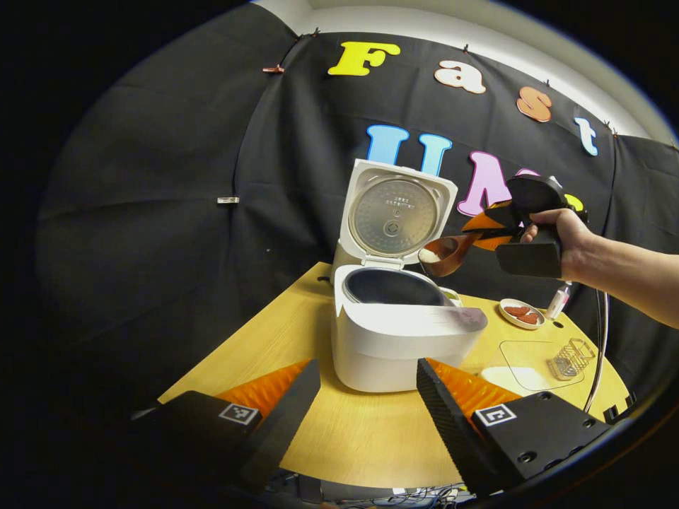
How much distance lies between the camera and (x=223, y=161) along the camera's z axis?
70.4cm

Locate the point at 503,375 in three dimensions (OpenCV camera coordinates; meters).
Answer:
(0.280, 0.245, 0.264)

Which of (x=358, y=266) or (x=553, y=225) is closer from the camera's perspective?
(x=553, y=225)

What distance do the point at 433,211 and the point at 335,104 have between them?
67.4cm

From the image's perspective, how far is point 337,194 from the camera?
83.4 cm

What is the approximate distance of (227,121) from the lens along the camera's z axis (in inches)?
24.50

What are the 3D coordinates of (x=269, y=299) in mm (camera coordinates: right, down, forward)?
(-336, 236, 1015)

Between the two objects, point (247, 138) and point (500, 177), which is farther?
point (247, 138)

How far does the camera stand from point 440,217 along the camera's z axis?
0.466 m

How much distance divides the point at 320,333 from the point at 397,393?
0.224 metres

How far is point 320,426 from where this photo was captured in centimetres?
23.4

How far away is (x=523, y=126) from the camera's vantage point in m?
0.548

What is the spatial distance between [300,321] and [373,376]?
264 mm

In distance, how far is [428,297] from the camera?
17.93 inches

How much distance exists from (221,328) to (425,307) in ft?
3.115

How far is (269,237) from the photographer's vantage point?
3.017ft

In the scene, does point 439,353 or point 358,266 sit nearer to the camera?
point 439,353

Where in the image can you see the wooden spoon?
(448,254)

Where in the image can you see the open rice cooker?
[400,322]
